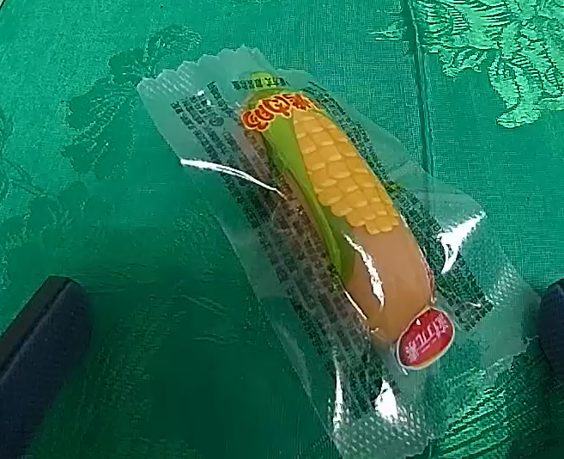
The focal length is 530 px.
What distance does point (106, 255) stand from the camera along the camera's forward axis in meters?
0.124

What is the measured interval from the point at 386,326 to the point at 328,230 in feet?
0.071

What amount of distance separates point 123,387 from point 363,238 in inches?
2.42

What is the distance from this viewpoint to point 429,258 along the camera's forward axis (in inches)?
4.66

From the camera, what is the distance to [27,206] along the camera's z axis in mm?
130

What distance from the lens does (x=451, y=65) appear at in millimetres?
144

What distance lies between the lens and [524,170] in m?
0.128

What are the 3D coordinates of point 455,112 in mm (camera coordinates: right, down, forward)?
(48, -31, 137)

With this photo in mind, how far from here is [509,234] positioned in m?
0.121

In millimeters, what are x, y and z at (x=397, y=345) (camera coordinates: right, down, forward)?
(22, 23, 101)

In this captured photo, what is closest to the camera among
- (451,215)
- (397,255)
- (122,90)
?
(397,255)

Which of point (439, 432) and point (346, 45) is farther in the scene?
point (346, 45)

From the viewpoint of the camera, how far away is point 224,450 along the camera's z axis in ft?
0.340

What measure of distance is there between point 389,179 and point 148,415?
0.258 feet

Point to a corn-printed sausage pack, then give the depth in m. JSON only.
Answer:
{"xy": [339, 212], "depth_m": 0.101}

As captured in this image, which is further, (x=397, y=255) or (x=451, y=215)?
(x=451, y=215)

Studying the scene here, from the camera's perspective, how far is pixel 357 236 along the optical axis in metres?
0.099
